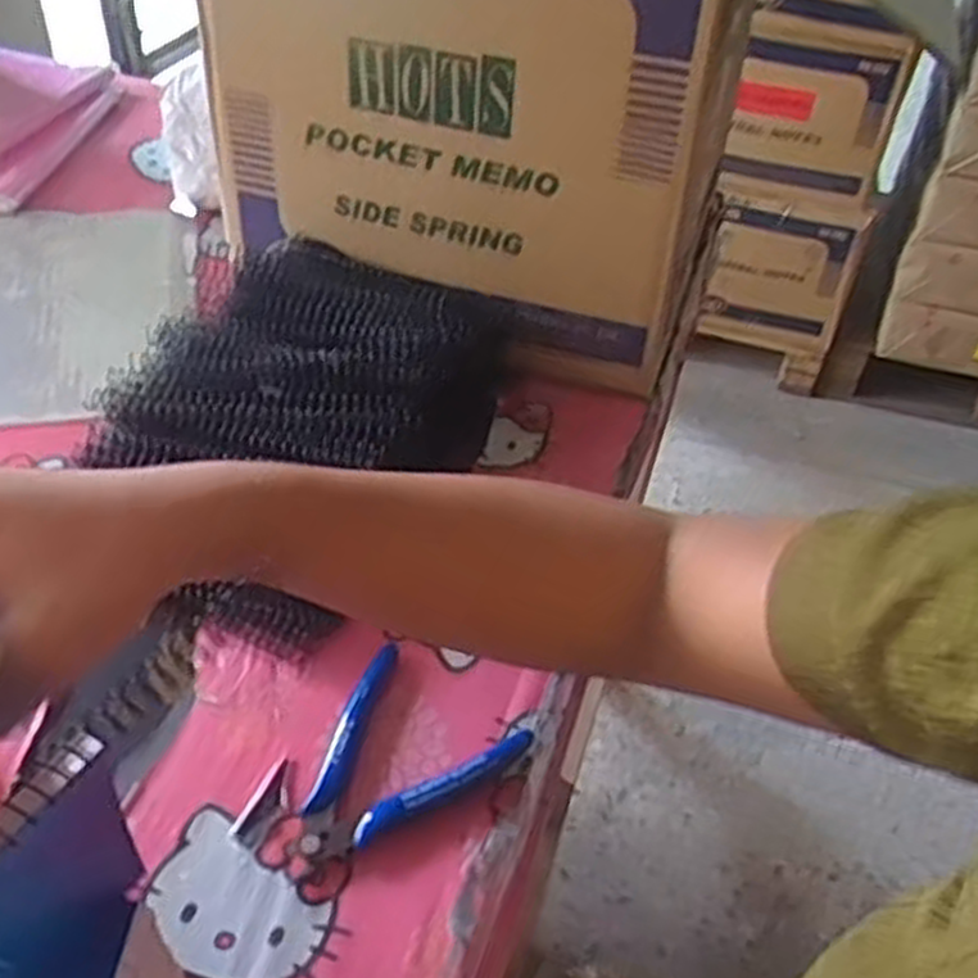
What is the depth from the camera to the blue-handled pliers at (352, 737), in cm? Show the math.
Edges: (398, 647), (229, 832)
True size across the view ≈ 11.2 cm
Size in pixels = sqrt((398 - 229)^2 + (832 - 647)^2) = 251 px
Focal length ≈ 1020 px
Distance from the camera = focal length * true size / size in pixels = 1020 * 11.2 / 251 = 45.5 cm
